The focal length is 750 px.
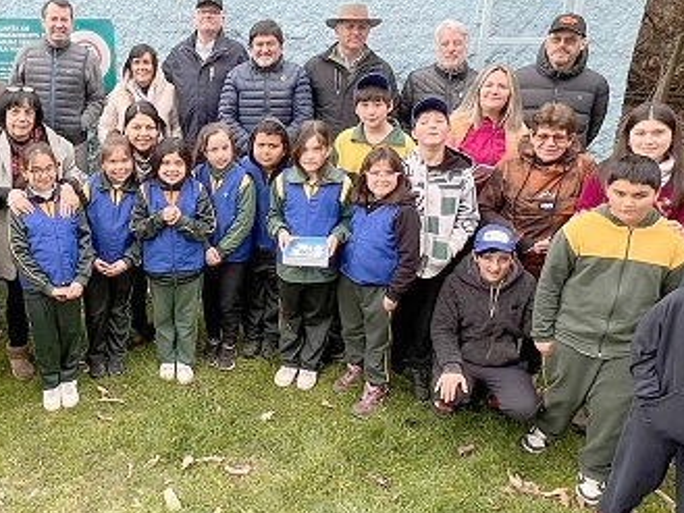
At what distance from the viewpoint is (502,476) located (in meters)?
4.06

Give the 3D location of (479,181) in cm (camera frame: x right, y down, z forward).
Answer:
(72, -43, 441)

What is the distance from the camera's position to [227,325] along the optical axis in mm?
4845

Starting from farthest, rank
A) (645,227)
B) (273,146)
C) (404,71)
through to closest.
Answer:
(404,71) → (273,146) → (645,227)

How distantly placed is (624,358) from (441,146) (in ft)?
4.44

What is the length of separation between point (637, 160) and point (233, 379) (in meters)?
2.53

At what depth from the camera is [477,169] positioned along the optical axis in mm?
4405

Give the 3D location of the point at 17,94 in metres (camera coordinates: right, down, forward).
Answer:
(-1.84, -0.92, 3.94)

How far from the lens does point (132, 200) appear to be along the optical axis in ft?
13.6

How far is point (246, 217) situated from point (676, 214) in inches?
86.8

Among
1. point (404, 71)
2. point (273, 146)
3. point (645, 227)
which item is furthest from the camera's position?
point (404, 71)

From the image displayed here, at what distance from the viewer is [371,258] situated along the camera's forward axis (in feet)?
14.0

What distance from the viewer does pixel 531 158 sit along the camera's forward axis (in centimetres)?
422

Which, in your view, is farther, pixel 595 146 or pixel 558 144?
pixel 595 146

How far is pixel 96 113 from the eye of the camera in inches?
197

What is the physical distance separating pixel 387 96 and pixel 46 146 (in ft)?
6.37

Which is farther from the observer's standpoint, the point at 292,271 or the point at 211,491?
the point at 292,271

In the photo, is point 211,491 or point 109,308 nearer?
point 211,491

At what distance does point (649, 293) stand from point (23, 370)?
3.43m

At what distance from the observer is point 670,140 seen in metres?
3.89

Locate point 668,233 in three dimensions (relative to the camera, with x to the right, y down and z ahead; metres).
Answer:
(1.39, -0.12, 3.65)

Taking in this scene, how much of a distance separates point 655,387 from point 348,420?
5.44 ft

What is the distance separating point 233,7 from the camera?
6.99 metres
